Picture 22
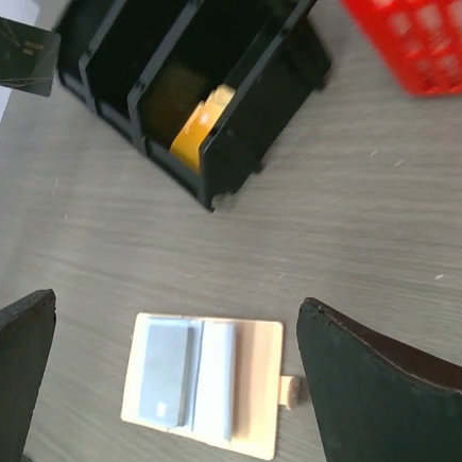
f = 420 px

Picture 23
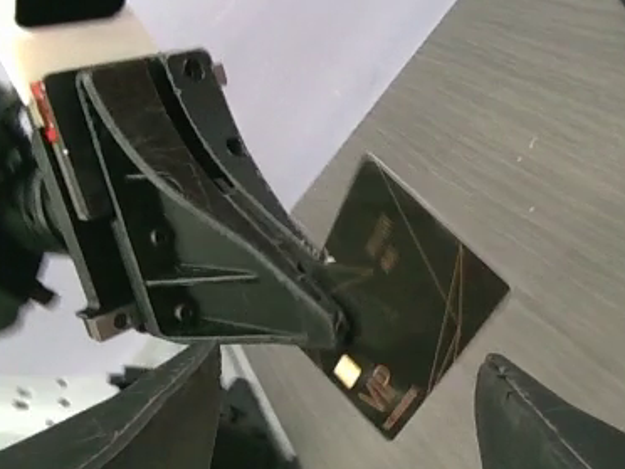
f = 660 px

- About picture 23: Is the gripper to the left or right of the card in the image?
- Left.
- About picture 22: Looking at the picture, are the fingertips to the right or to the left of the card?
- Right.
